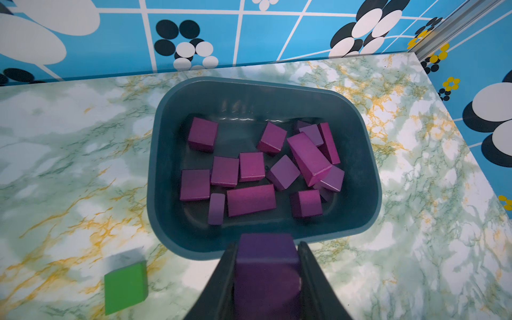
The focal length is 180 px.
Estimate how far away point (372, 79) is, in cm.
37.6
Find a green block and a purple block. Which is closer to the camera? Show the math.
Green block: pixel (127, 280), depth: about 16.4 cm
Purple block: pixel (267, 266), depth: about 7.4 cm
Comparison: 7.4 < 16.4
Closer to the camera: purple block
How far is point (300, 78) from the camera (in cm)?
32.0
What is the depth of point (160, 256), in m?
0.19
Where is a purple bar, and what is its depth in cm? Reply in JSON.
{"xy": [248, 200], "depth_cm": 21.0}
